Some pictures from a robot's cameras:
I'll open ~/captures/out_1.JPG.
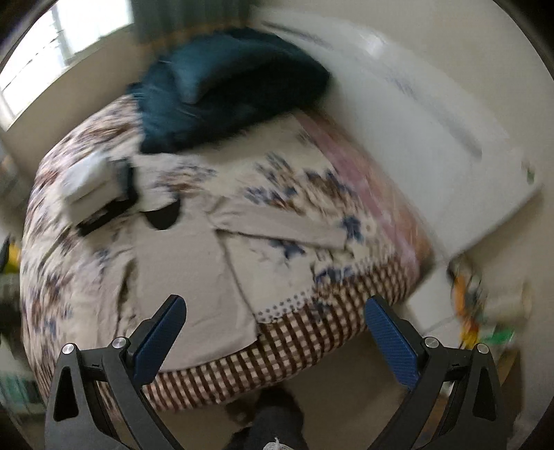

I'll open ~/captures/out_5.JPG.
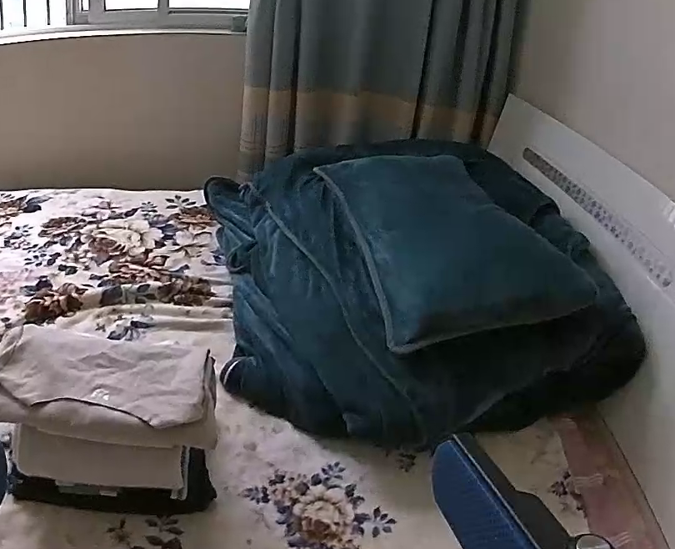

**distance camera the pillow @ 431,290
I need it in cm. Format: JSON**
{"result_cm": 91.0}

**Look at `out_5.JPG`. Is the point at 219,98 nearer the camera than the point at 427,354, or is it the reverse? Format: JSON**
{"result": "point at 427,354"}

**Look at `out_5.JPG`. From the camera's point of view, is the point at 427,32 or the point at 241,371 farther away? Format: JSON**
{"result": "point at 427,32"}

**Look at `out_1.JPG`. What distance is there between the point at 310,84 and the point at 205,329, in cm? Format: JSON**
{"result_cm": 83.9}

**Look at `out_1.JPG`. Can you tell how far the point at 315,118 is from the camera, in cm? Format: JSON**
{"result_cm": 73.6}

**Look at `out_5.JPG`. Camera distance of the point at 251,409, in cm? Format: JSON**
{"result_cm": 101.4}

